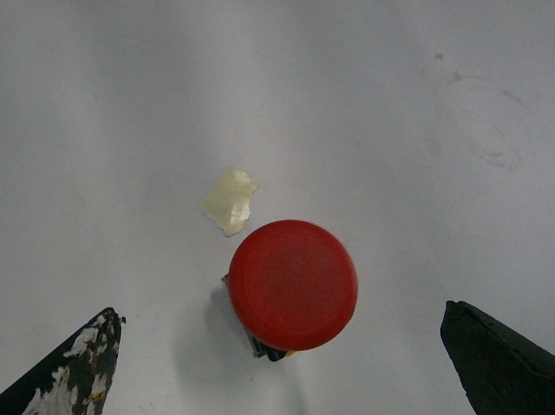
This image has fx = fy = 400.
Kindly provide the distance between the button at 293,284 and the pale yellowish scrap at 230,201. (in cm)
Approximately 9.1cm
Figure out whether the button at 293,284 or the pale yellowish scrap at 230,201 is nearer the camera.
The button
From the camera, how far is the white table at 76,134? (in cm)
Approximately 19.4cm
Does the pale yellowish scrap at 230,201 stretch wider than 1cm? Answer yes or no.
Yes
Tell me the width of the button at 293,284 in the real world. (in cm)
Approximately 3.6cm
